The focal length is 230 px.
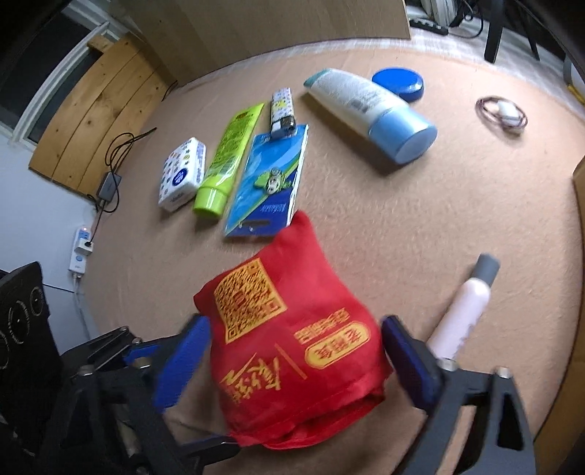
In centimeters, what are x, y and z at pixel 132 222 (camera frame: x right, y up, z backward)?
(-25.3, 4.9, -28.7)

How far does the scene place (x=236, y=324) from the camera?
10.3 cm

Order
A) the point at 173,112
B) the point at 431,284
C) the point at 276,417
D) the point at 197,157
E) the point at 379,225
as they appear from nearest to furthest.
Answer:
the point at 276,417
the point at 431,284
the point at 379,225
the point at 197,157
the point at 173,112

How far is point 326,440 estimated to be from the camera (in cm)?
10.9

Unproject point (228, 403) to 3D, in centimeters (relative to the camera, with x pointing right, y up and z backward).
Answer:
(-3.4, -7.9, -9.6)

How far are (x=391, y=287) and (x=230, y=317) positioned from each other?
0.091m

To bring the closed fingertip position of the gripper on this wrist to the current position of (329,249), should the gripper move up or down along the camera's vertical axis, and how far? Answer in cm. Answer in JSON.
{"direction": "up", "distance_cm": 3.9}

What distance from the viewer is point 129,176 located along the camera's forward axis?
36.0cm

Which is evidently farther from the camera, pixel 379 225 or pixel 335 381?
pixel 379 225

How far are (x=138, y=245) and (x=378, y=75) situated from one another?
349 millimetres

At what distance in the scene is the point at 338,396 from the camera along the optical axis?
0.087 meters

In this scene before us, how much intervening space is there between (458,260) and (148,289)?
0.291m

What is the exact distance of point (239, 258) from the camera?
174mm

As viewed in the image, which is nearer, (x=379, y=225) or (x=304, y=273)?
(x=304, y=273)

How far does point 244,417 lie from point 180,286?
144 millimetres

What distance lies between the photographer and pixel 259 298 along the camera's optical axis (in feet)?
0.338

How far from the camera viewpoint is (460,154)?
11.9cm

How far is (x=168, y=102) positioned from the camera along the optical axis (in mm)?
413

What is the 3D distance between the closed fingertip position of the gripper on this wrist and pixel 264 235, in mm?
68

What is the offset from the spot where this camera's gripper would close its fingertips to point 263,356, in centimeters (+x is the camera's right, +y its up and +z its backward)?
(-1.5, -0.9, 3.6)

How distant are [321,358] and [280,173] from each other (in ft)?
0.448

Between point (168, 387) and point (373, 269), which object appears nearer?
point (168, 387)

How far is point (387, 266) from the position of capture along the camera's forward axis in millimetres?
126

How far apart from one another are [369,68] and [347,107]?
10.6cm

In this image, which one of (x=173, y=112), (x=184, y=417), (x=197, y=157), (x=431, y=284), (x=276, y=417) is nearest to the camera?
(x=276, y=417)

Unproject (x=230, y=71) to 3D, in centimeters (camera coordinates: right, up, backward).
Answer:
(-12.0, 34.8, -31.3)

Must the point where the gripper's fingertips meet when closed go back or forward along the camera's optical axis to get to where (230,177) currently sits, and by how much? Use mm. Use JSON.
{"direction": "forward", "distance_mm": 55}
